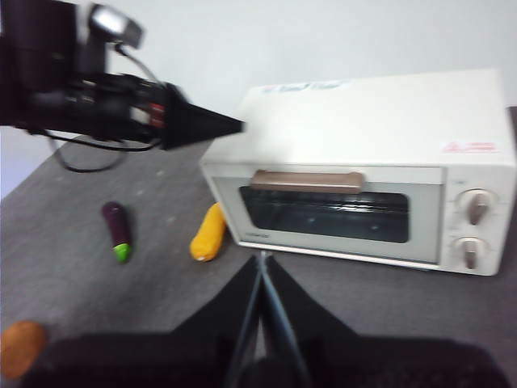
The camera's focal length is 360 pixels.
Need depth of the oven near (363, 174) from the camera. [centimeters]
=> Around 40.7 centimeters.
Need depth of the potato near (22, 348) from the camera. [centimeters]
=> Around 50.6 centimeters.
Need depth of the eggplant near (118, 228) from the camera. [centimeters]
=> Around 69.3 centimeters.
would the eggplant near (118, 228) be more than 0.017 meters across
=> Yes
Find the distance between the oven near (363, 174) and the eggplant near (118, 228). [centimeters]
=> Best guess: 49.1 centimeters.
